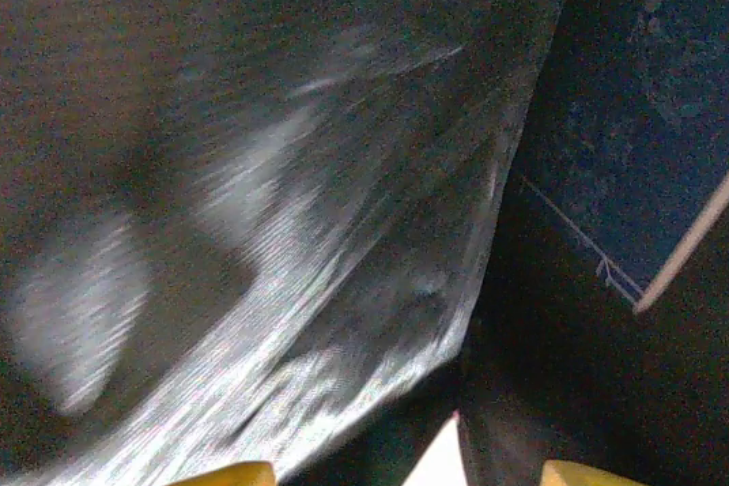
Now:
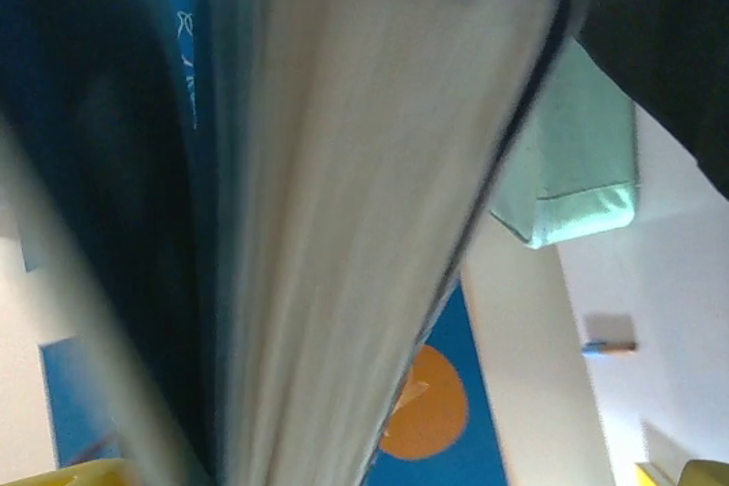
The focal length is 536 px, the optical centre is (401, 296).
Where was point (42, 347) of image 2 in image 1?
out of view
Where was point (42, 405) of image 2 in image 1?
out of view
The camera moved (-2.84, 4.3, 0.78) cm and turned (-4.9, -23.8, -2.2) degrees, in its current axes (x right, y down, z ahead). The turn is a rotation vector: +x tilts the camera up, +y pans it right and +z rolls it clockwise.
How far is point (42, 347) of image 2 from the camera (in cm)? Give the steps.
Same point in image 1: out of view, so can't triangulate
Depth by eye ≈ 76.3 cm
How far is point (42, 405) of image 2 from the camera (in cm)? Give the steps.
Same point in image 1: out of view, so can't triangulate
Depth by eye ≈ 75.4 cm
